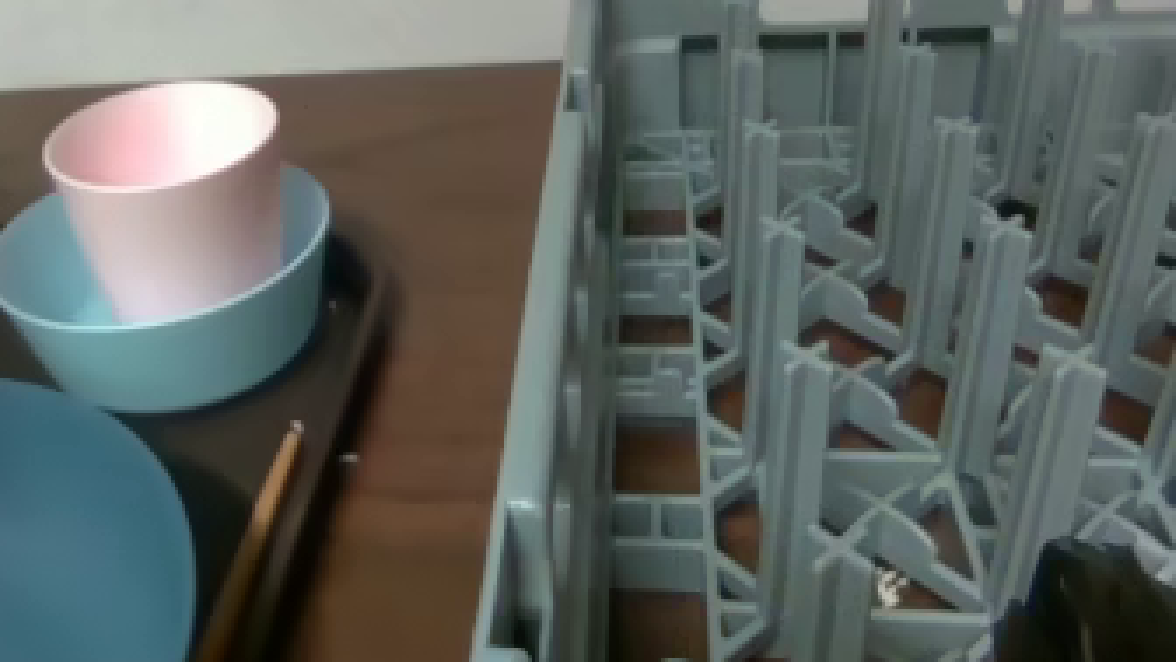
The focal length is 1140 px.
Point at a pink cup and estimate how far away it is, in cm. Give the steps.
Position in the image: (162, 152)
Opposite edges: (74, 230), (277, 163)
Span in pixels = sqrt((277 - 74)^2 + (230 - 163)^2) = 214 px
Physical span ≈ 6.7 cm
Distance from the camera = focal length * physical span / span in pixels = 1140 * 6.7 / 214 = 35.7 cm
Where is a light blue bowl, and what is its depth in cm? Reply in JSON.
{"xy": [180, 362], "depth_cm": 36.3}
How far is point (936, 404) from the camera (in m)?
0.344
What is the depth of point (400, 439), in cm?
36.6
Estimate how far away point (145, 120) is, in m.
0.390
